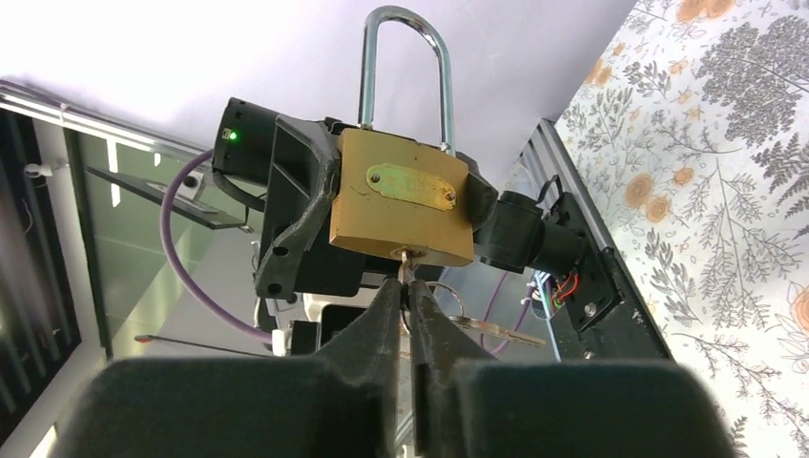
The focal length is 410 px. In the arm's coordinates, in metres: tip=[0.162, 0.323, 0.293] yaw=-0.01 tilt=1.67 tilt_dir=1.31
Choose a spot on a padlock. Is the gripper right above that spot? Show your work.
Padlock: at (397, 207)
Spot straight below the gripper: right of the picture
Error right in the picture ≈ 0.021 m (measured in the arm's xy plane; from this camera angle, the point appears left of the landing spot)
Error up in the picture ≈ 0.015 m
Picture right, in the arm's axes = (cos(yaw), sin(yaw)) = (cos(-0.01), sin(-0.01)) = (1.000, -0.010)
Picture up, in the arm's axes = (-sin(yaw), cos(yaw)) = (0.010, 1.000)
Move = error right · picture right + error up · picture up = 0.021 · (1.000, -0.010) + 0.015 · (0.010, 1.000) = (0.021, 0.015) m
Target = tip + move = (0.162, 0.323) + (0.021, 0.015) = (0.183, 0.338) m
Distance to move = √(0.021² + 0.015²) = 0.026 m
Lined up (within 0.02 m)? 0.026 ≥ 0.02, so no
